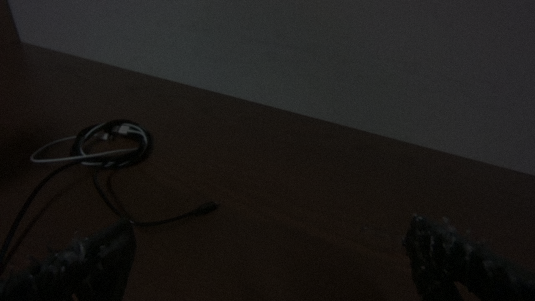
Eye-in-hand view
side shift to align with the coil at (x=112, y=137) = left by 24.9 cm
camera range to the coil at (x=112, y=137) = 43.8 cm
